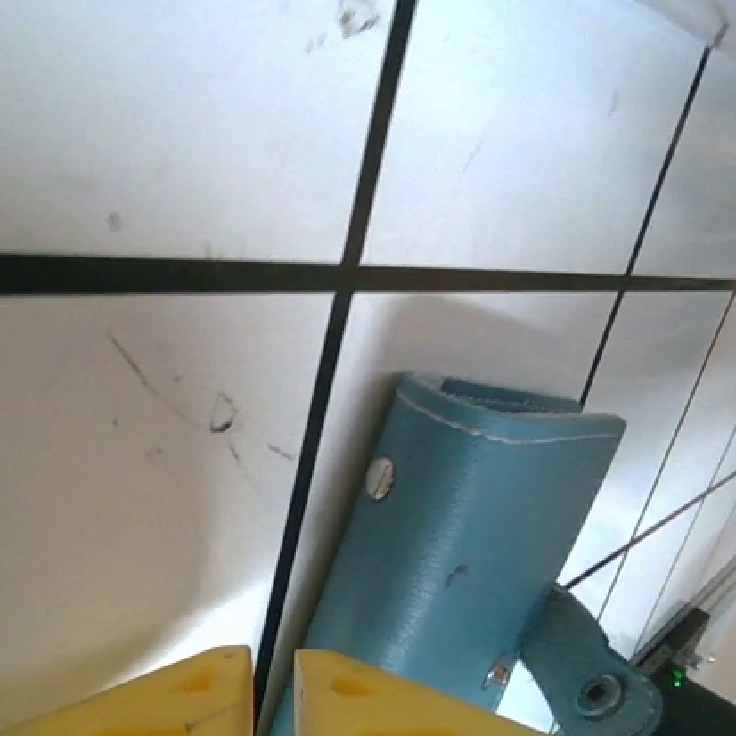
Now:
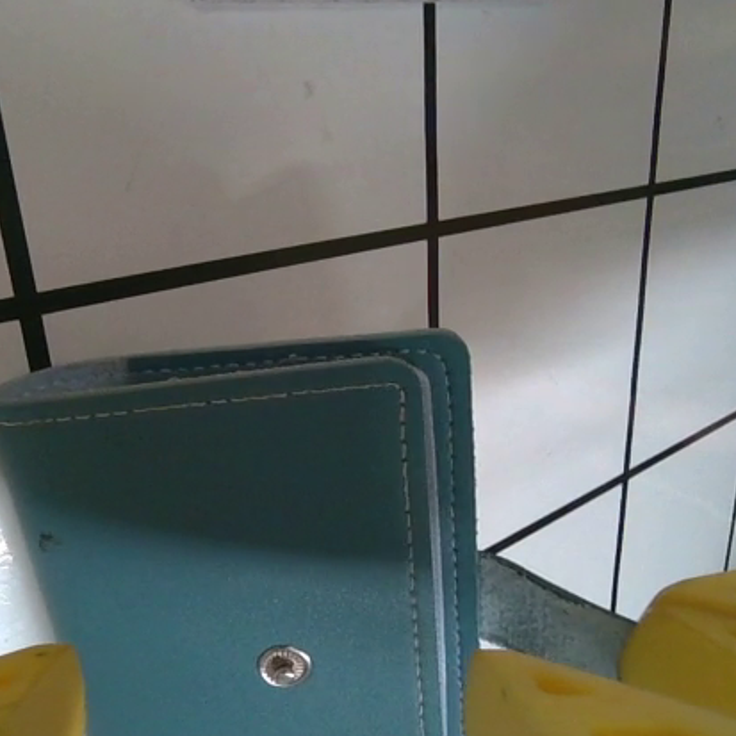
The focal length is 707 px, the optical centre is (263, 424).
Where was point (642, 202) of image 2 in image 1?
[731, 295]
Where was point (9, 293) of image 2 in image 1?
[337, 258]
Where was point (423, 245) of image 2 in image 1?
[614, 297]
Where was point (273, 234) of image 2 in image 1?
[538, 254]
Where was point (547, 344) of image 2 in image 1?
[640, 414]
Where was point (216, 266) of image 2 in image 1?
[491, 277]
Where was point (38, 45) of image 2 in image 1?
out of view
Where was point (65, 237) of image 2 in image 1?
[403, 205]
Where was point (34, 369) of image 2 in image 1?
[324, 358]
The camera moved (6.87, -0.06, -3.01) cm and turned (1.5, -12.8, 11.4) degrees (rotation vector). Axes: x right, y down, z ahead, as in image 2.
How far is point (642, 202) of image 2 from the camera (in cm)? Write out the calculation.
In image 1: (731, 295)
Lens distortion: small
Without the rotation = (731, 295) rotated by (-1.5, 12.8, -11.4) degrees = (953, 166)
Shift in x = 953 - 642 = 311 px
Pixels from centre = 953 - 263 = 690 px
Depth = (focal length * move right - pixels from centre * move ahead) / shift = (707 * 6.87 - 690 * (-3.01)) / 311 = (4857.09 - (-2076.9)) / 311 = 6933.99 / 311 = 22.3 cm
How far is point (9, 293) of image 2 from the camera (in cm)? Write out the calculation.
In image 1: (337, 258)
Lens distortion: small
Without the rotation = (337, 258) rotated by (-1.5, 12.8, -11.4) degrees = (467, 243)
Shift in x = 467 - 9 = 458 px
Pixels from centre = 467 - 263 = 204 px
Depth = (focal length * move right - pixels from centre * move ahead) / shift = (707 * 6.87 - 204 * (-3.01)) / 458 = (4857.09 - (-614.04)) / 458 = 5471.13 / 458 = 11.9 cm
